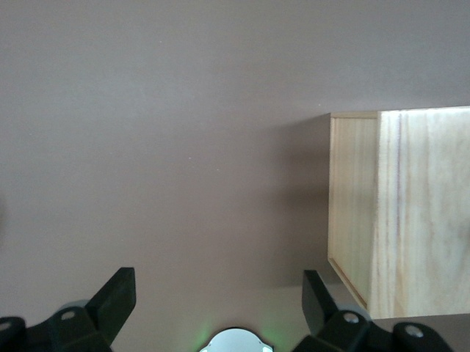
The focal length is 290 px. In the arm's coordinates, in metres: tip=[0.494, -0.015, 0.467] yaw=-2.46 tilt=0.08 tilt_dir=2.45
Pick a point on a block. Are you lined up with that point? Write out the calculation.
Block: at (399, 225)
Spot straight below the gripper: (229, 170)
Error right in the picture ≈ 0.266 m
Error up in the picture ≈ -0.061 m
Picture right, in the arm's axes = (cos(yaw), sin(yaw)) = (cos(-2.46), sin(-2.46)) = (-0.777, -0.630)
Picture up, in the arm's axes = (-sin(yaw), cos(yaw)) = (0.630, -0.777)
Move = error right * picture right + error up * picture up = 0.266 * (-0.777, -0.630) + (-0.061) * (0.630, -0.777) = (-0.245, -0.120) m
Target = tip + move = (0.494, -0.015) + (-0.245, -0.120) = (0.249, -0.135) m
Length of the move = sqrt((-0.245)^2 + (-0.120)^2) = 0.273 m
Lined up (within 0.02 m)? 0.273 >= 0.02, so no
